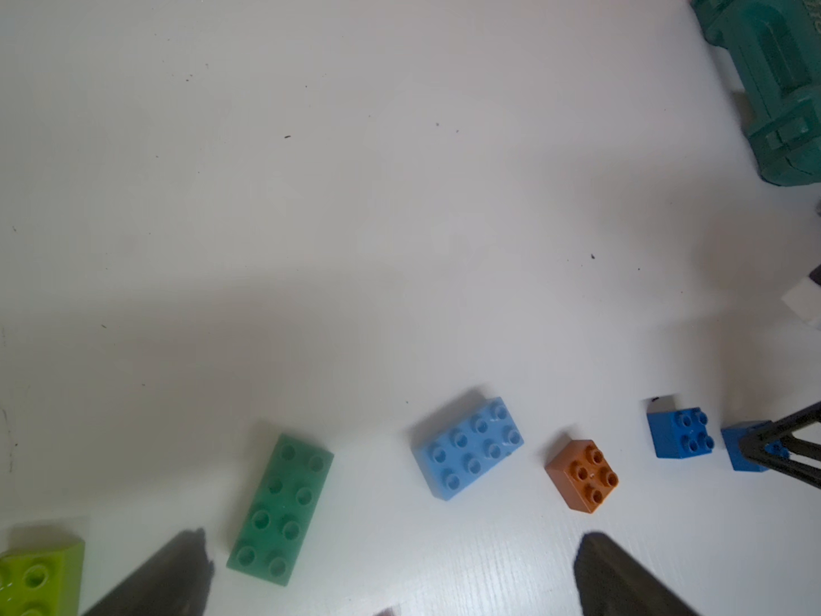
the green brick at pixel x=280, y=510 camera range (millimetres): 192
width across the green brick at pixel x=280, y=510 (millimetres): 31
